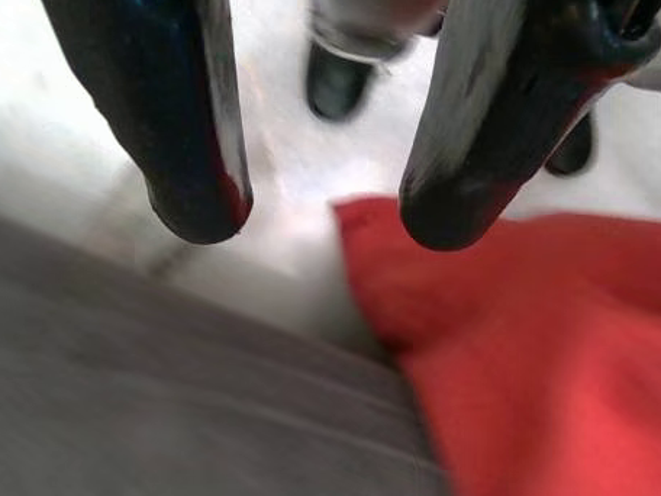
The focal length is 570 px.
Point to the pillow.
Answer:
(581, 390)

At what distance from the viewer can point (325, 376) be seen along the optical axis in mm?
251

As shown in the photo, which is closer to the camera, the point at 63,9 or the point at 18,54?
the point at 63,9

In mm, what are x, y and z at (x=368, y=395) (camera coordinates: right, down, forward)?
(17, 64, 247)

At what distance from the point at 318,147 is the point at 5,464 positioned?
48.6 cm

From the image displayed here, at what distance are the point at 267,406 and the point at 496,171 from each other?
6.71 inches

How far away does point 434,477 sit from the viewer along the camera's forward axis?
217mm

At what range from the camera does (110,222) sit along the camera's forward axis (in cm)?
60.8

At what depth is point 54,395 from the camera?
0.197m

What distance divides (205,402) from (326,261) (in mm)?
421

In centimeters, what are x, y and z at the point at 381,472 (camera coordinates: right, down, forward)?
(1.9, 8.4, 21.3)

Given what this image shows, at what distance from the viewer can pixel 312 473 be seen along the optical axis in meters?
0.206

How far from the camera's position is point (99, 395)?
0.202 metres

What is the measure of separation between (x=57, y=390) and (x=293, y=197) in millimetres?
442

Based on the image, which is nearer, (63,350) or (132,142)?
(132,142)

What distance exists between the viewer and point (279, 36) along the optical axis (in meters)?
0.612

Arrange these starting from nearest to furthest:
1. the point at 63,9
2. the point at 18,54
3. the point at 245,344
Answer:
the point at 63,9, the point at 245,344, the point at 18,54

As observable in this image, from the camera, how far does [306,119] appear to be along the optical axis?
2.040 ft
